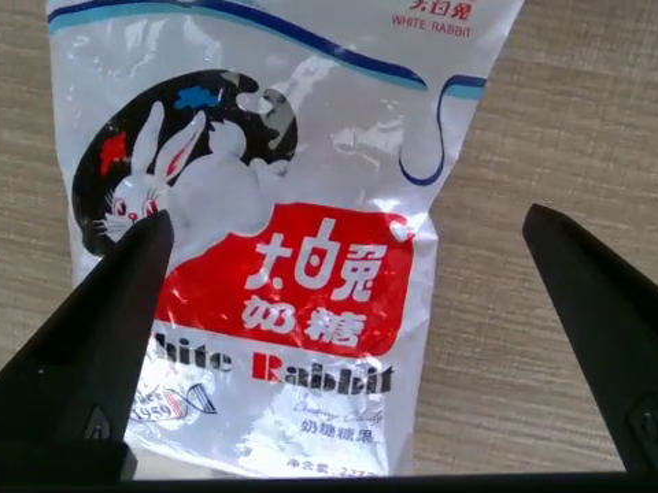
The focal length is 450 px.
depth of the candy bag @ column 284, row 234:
12 centimeters.
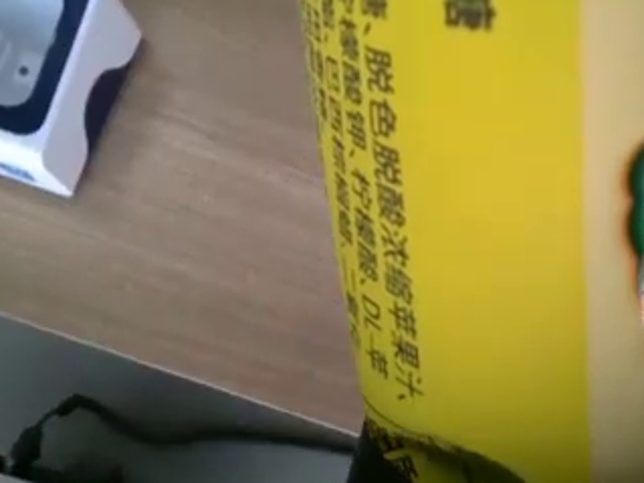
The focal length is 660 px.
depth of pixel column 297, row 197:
41 centimeters.
